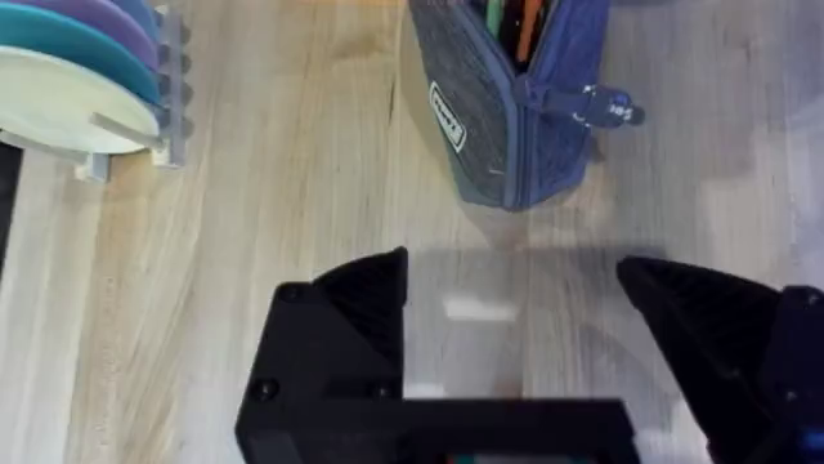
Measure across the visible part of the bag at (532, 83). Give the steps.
Physical size ≈ 9.0 cm
Edges: (435, 114), (599, 63)
Size in pixels = √((599 − 435)² + (114 − 63)²) = 172 px
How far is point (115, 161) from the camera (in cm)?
36.5
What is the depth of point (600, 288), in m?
0.268
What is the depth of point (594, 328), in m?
0.265
